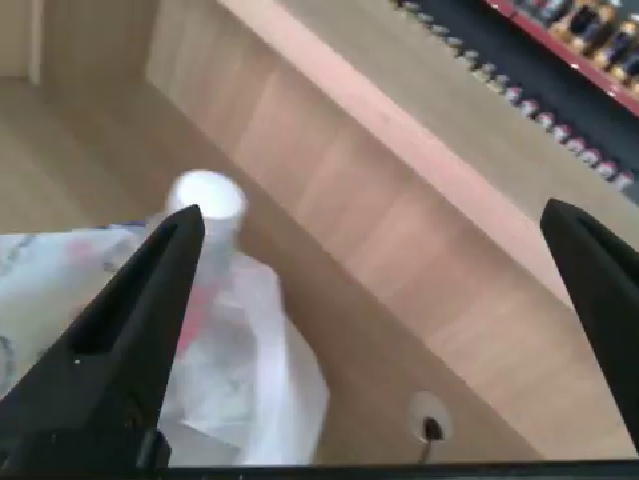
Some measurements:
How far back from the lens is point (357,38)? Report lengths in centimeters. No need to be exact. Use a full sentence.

Point (357,38) is at a depth of 33cm.

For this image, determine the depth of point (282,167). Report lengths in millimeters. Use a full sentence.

From the viewpoint of this photo, point (282,167) is 536mm away.

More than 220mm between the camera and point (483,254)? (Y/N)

Y

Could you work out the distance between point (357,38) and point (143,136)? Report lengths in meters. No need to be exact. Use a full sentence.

Point (143,136) lies at a distance from point (357,38) of about 0.34m.

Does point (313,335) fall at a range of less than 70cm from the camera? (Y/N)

Y

